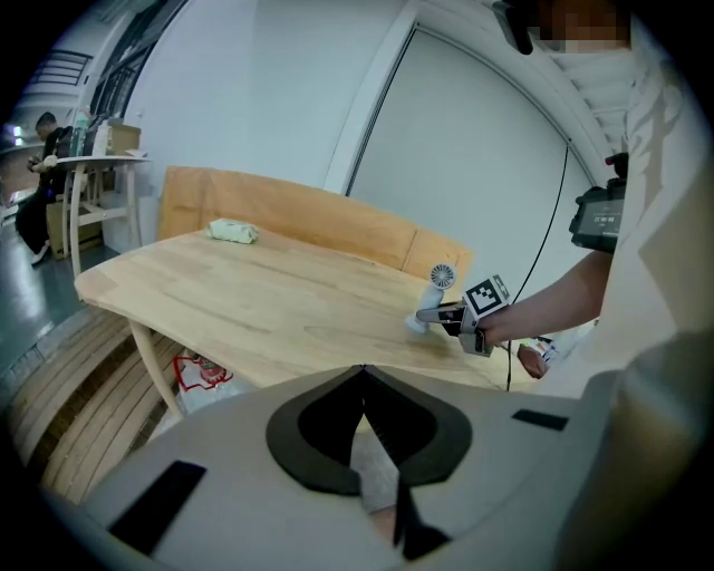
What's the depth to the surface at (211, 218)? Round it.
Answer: 29 inches.
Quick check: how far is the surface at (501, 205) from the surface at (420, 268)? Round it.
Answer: 34 inches.
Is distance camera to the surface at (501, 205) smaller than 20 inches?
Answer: No.
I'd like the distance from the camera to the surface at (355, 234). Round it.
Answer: 33 inches.
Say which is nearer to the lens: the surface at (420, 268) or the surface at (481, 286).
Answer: The surface at (481, 286).
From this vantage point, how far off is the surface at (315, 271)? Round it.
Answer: 21 inches.
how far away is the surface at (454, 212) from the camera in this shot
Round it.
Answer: 39 inches.
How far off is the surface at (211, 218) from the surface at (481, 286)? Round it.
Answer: 49 inches.
